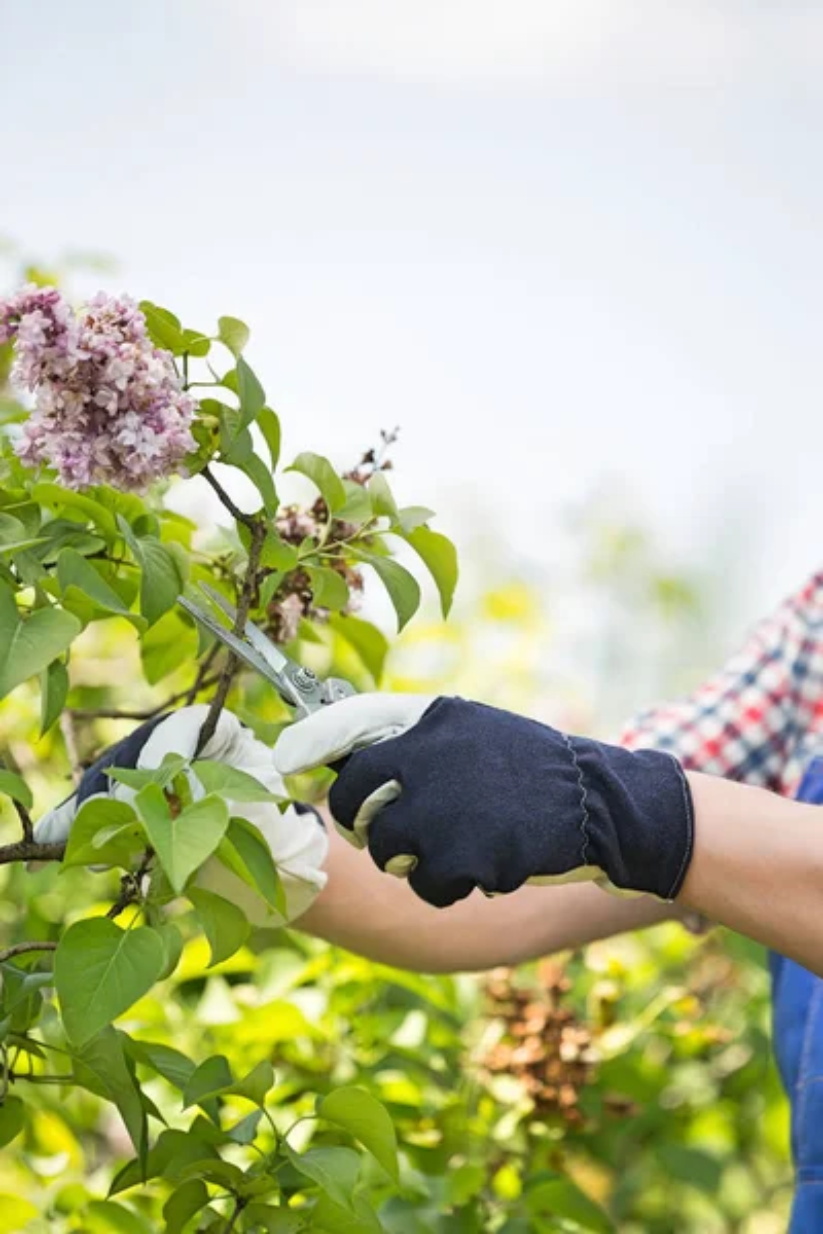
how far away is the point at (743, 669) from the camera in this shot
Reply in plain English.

1.85 meters.

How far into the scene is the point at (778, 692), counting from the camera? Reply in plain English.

I'd say 1.83 meters.

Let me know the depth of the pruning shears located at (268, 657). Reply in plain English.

The pruning shears located at (268, 657) sits about 1.27 meters away.

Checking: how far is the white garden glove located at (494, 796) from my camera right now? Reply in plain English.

The camera is 1.21 meters from the white garden glove located at (494, 796).

